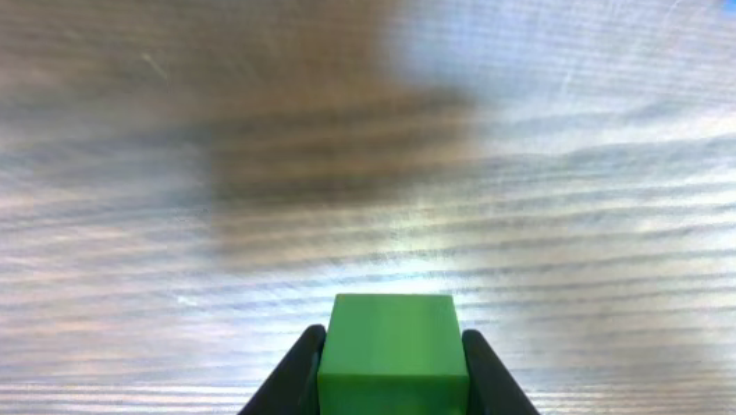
Which one's further back, the spot at (699, 334) or the green cube at (390, 364)? the spot at (699, 334)
Compute the depth of the spot at (580, 16) in camera coordinates. Round it. ~14 cm
whats closer to the camera the spot at (141, 407) or the spot at (221, 100) the spot at (221, 100)
So how far away from us is the spot at (572, 286) in this picture? Round it. ~17 cm
